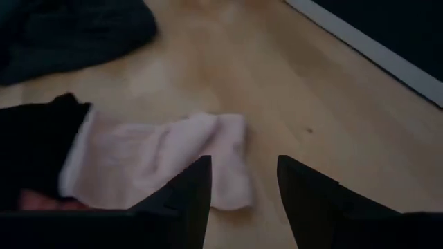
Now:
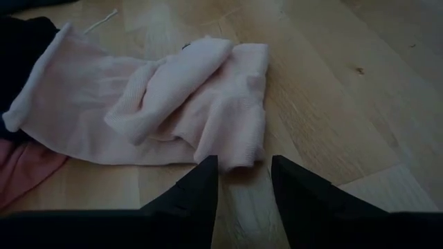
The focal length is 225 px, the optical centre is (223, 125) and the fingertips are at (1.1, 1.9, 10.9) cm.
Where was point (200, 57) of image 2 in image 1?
[195, 130]
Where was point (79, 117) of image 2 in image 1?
[107, 177]
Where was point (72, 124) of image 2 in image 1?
[103, 185]
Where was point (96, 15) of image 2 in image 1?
[106, 82]
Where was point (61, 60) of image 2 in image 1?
[93, 137]
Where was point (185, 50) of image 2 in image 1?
[184, 122]
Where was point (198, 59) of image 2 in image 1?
[194, 132]
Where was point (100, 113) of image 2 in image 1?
[122, 173]
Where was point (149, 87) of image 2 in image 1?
[161, 154]
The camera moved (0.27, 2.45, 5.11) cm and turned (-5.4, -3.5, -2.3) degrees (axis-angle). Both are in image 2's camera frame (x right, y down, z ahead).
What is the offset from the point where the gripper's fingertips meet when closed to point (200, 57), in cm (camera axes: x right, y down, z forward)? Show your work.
Same point in image 1: (195, 130)
Lens distortion: small
Without the rotation = (195, 130) rotated by (5.4, 3.5, 2.3) degrees = (209, 108)
Parallax in y = 108 - 57 = 51 px
Pixels from centre = 108 - 125 = -17 px
Depth = (focal length * move down - pixels from centre * move ahead) / parallax = (225 * 2.45 - (-17) * 5.11) / 51 = (551.25 - (-86.87)) / 51 = 638.12 / 51 = 12.5 cm
Right of the camera = (x - centre x) * depth / focal length = (200 - 223) * 12.5 / 225 = -1.3 cm
Down from the camera = (y - centre y) * depth / focal length = (57 - 125) * 12.5 / 225 = -3.8 cm
From the fingertips = (right, down, depth) - fingertips = (-1.3, -3.8, 12.5) - (1.1, 1.9, 10.9) = (-2.4, -5.7, 1.6) cm
Is that point where the fingertips would close? no
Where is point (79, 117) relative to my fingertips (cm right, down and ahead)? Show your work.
Same point in image 1: (107, 177)
Lens distortion: small
Without the rotation = (107, 177) rotated by (5.4, 3.5, 2.3) degrees = (124, 150)
Parallax in x = 124 - 79 = 45 px
Pixels from centre = 124 - 223 = -99 px
Depth = (focal length * move right - pixels from centre * move ahead) / parallax = (225 * 0.27 - (-99) * 5.11) / 45 = (60.75 - (-505.89)) / 45 = 566.64 / 45 = 12.6 cm
Right of the camera = (x - centre x) * depth / focal length = (79 - 223) * 12.6 / 225 = -8.1 cm
Down from the camera = (y - centre y) * depth / focal length = (117 - 125) * 12.6 / 225 = -0.4 cm
From the fingertips = (right, down, depth) - fingertips = (-8.1, -0.4, 12.6) - (1.1, 1.9, 10.9) = (-9.2, -2.3, 1.7) cm
Is that point where the fingertips would close? no
